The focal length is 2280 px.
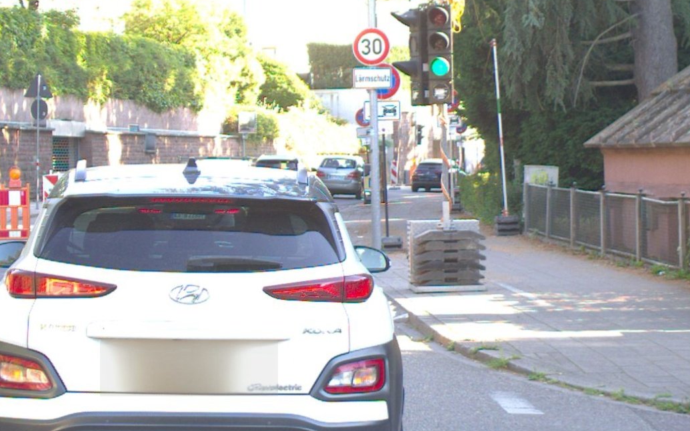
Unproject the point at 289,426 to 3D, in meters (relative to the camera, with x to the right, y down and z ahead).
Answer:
(-0.21, 0.80, 8.69)

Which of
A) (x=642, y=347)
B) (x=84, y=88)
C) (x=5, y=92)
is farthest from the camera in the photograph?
(x=84, y=88)

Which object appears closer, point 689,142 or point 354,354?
point 354,354

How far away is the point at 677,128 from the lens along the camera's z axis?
3364 centimetres

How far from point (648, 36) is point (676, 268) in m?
16.8

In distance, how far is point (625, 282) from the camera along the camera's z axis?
26.2m

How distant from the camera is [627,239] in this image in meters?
32.0

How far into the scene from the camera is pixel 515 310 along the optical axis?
22.8 m

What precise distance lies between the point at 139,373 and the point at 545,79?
107 ft

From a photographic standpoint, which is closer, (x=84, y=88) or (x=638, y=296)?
(x=638, y=296)

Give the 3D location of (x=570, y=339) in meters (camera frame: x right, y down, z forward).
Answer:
(1.91, 1.04, 19.42)

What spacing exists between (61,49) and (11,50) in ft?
24.8

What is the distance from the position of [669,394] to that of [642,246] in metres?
15.0

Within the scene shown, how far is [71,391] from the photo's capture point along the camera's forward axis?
342 inches

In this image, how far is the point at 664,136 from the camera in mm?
34016

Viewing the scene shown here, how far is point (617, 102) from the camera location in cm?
4314

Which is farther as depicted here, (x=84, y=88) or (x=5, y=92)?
(x=84, y=88)

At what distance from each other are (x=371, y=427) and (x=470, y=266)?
1692cm

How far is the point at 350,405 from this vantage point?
28.7ft

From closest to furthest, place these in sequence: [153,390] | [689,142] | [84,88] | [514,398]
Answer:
[153,390] < [514,398] < [689,142] < [84,88]

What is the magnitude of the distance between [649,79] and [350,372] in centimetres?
3268

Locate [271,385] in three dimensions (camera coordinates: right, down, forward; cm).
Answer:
(-28, 63, 859)

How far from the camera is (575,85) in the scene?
3921 centimetres
